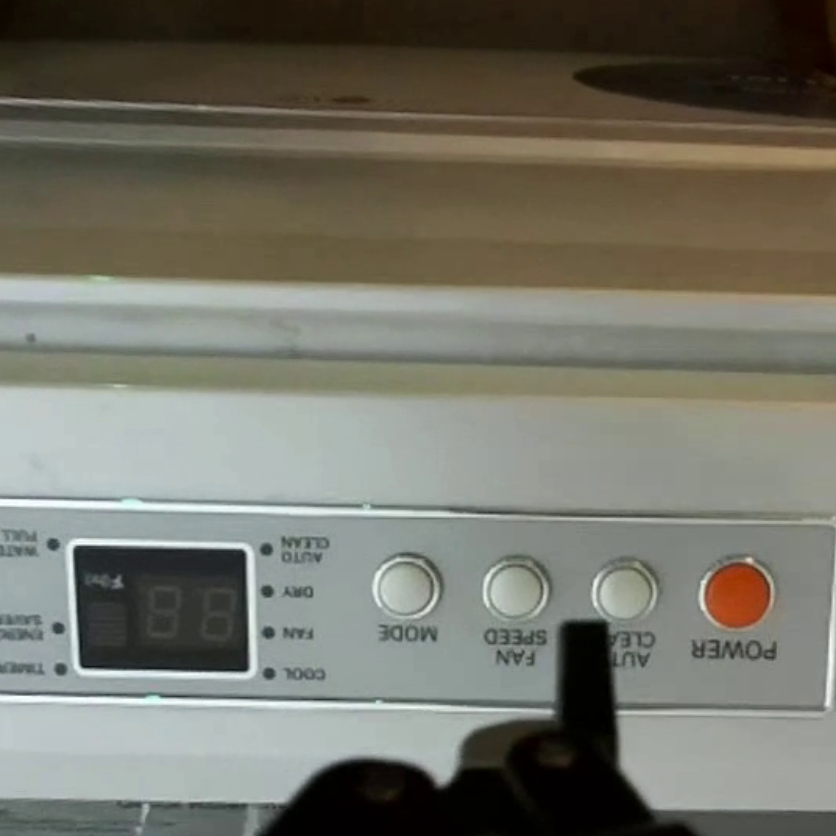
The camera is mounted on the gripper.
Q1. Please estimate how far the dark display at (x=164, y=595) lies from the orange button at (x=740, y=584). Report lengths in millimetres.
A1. about 135 millimetres

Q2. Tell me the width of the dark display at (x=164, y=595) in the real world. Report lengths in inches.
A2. about 1.6 inches

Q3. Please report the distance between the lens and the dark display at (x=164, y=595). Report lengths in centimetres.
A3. about 26.7 centimetres

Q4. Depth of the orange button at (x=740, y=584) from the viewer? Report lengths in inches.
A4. about 10.6 inches

